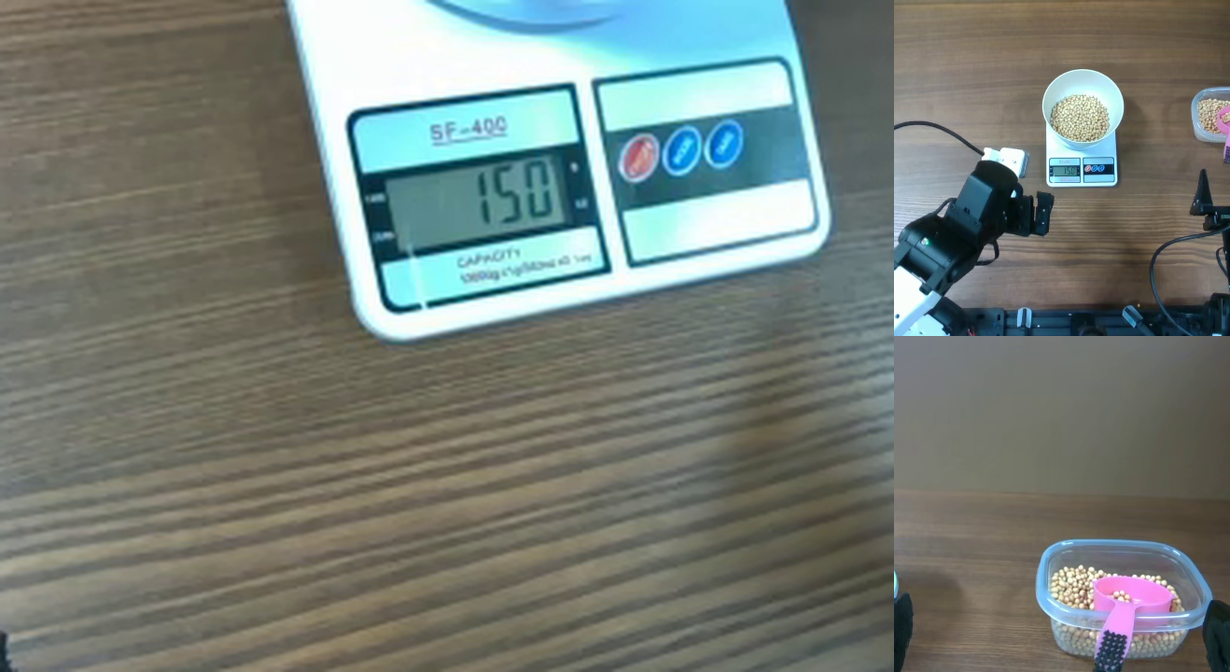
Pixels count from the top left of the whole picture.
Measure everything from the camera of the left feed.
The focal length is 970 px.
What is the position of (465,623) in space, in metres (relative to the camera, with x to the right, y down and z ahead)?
(0.005, 0.079, 0.262)

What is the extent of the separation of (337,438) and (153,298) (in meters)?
0.061

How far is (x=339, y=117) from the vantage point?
0.852 feet

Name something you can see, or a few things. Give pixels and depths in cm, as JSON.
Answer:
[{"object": "scale", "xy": [474, 192], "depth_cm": 26.7}]

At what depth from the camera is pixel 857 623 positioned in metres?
0.288

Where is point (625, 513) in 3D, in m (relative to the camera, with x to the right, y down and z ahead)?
(0.052, 0.052, 0.278)

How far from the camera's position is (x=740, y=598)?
0.922ft

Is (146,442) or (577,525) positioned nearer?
(146,442)

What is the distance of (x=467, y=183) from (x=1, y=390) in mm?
132

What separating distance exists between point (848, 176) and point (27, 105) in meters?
0.251

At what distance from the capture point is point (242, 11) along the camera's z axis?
0.924ft

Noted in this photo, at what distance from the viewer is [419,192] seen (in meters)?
0.263

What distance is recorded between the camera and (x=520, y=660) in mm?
264

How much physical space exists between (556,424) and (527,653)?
0.065 metres

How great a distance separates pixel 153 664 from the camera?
0.799 feet

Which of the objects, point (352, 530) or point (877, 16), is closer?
point (352, 530)

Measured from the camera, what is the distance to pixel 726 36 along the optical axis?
0.954 feet

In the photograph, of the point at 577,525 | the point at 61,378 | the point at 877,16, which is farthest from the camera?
the point at 877,16
